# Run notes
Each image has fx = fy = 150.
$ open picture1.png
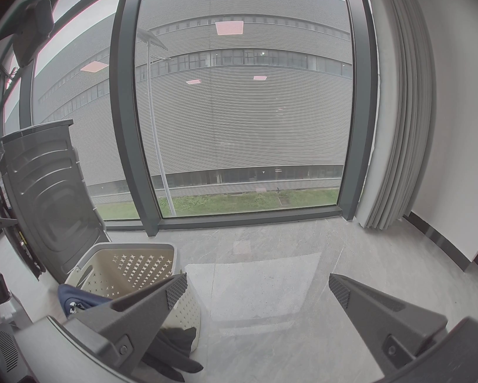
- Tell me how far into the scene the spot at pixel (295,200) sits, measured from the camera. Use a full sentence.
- The distance between the camera and the spot at pixel (295,200) comes out to 110.6 centimeters.
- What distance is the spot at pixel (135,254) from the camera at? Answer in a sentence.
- Relative to the camera, the spot at pixel (135,254) sits at a depth of 45.2 centimeters.
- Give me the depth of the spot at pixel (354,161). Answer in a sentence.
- The z-distance from the camera to the spot at pixel (354,161) is 88.6 centimeters.
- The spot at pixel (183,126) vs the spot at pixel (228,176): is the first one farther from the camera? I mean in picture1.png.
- no
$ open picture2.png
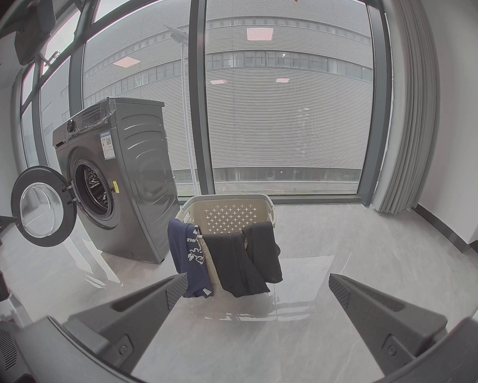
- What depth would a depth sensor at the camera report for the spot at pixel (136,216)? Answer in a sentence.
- Seen from the camera, the spot at pixel (136,216) lies at a depth of 62.2 centimeters.
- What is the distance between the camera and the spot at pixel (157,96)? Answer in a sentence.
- The spot at pixel (157,96) appears at a camera distance of 108.3 centimeters.
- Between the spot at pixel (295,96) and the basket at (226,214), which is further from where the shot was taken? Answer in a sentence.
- Between the basket at (226,214) and the spot at pixel (295,96), the object deeper in the scene is the spot at pixel (295,96).
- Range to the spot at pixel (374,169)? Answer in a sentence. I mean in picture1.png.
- The camera is separated from the spot at pixel (374,169) by 75.4 centimeters.
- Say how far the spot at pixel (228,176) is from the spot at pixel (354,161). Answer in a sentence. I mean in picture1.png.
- The vector from the spot at pixel (228,176) to the spot at pixel (354,161) has a length of 88.1 centimeters.
